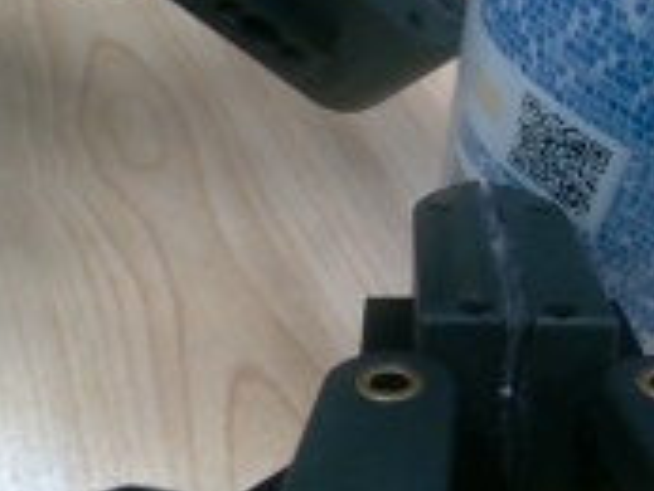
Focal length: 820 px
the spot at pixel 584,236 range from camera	0.09 m
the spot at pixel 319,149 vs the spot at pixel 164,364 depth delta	0.03 m
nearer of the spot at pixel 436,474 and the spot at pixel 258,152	the spot at pixel 436,474
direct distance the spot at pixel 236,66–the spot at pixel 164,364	0.08 m
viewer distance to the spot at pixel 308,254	0.17 m
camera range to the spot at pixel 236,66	0.20 m
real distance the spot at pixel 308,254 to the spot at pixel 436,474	0.11 m
